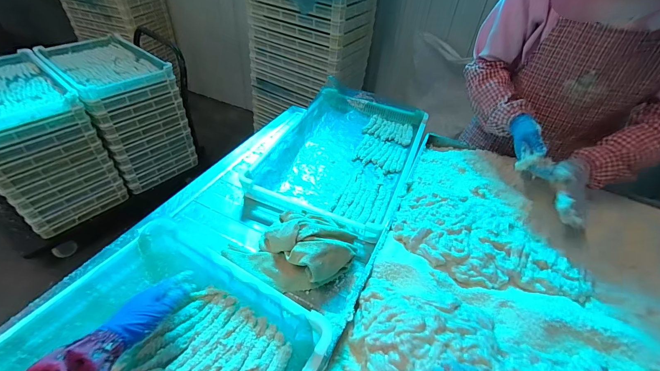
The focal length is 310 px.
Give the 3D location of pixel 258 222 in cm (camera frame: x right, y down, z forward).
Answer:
(-17.3, 9.1, 75.2)

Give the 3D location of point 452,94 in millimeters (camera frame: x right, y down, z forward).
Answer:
(722, -536, 1831)

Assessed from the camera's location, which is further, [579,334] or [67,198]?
[67,198]

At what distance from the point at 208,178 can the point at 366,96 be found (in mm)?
655

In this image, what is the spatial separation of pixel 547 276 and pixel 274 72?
165.4 centimetres

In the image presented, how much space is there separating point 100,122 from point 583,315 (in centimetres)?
173.7

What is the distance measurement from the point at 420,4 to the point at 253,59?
39.19 inches

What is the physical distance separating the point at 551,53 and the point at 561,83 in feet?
0.252

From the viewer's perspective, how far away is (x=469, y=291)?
54.5 centimetres

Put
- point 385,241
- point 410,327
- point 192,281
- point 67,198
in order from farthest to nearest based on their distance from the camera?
1. point 67,198
2. point 385,241
3. point 192,281
4. point 410,327

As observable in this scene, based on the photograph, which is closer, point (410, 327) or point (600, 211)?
point (410, 327)

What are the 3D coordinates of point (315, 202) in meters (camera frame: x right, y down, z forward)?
(-0.037, 0.045, 0.803)

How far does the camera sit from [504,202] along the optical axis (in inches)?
28.81

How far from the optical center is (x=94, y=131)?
135.5 cm

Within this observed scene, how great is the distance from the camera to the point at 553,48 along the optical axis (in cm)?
74.1

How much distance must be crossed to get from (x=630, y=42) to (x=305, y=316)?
861 mm

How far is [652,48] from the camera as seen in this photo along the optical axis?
2.154ft

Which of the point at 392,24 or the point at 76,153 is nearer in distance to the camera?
the point at 76,153

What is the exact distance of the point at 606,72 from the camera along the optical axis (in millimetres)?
700

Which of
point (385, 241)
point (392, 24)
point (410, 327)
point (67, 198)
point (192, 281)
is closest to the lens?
point (410, 327)

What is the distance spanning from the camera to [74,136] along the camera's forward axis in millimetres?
1307

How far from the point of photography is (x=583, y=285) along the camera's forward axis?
1.836 feet

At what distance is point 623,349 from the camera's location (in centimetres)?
47.4
